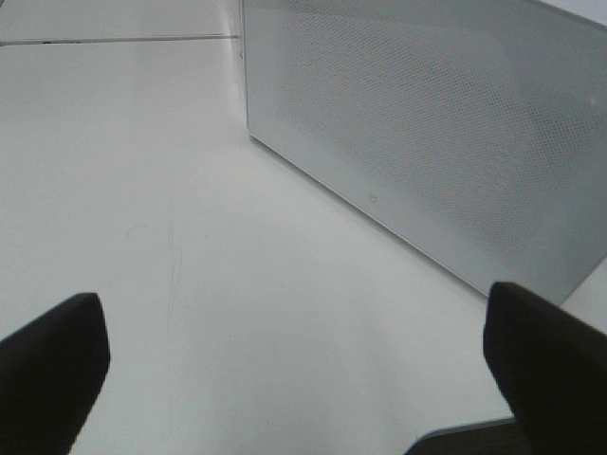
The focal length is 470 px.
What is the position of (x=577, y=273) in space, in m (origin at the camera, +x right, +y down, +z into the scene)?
(0.188, 0.046, 0.323)

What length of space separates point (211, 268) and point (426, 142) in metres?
0.213

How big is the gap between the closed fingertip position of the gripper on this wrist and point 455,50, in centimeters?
24.3

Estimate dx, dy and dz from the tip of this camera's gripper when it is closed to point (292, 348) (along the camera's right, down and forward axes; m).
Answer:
(-0.007, 0.081, 0.252)

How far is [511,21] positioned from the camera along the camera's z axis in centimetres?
26.7

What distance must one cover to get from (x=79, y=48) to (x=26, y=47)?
0.071 m

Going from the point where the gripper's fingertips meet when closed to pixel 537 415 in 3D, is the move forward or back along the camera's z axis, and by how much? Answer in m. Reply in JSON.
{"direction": "back", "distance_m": 0.020}

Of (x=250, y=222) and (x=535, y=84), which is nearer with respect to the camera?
(x=535, y=84)

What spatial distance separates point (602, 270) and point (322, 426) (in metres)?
0.299

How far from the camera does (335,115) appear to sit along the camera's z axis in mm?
412

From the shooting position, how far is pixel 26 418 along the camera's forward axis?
3.44 inches

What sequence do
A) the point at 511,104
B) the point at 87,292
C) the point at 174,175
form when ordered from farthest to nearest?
the point at 174,175
the point at 87,292
the point at 511,104

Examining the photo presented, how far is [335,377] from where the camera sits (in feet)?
1.175

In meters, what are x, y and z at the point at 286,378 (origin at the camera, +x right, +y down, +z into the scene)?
(-0.011, 0.131, 0.357)

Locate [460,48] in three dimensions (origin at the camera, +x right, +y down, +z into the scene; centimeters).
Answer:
(10.0, -9.9, 29.7)

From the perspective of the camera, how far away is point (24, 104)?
0.563 meters

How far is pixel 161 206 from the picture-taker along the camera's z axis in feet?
1.529

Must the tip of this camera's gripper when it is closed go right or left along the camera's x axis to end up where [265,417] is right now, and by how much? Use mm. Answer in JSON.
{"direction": "left", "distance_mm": 26}

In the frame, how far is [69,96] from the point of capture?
0.578 meters

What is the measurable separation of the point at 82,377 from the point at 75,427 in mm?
11

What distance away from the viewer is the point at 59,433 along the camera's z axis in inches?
3.87

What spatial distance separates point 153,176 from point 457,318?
1.075 feet

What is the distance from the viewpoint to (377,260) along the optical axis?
433 mm

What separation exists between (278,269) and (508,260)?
190mm

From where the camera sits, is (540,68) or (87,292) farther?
(87,292)

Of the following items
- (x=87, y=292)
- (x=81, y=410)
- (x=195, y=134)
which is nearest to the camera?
(x=81, y=410)

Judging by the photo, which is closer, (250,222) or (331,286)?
(331,286)
